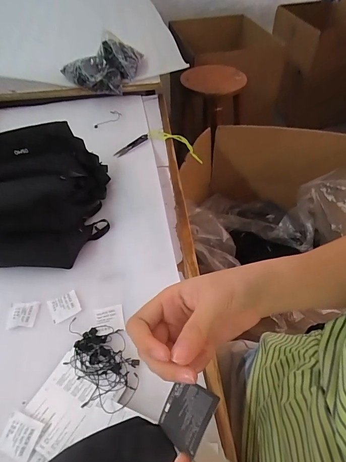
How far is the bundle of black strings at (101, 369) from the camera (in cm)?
40.0
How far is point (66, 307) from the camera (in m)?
0.451
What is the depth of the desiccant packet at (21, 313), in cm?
44.5
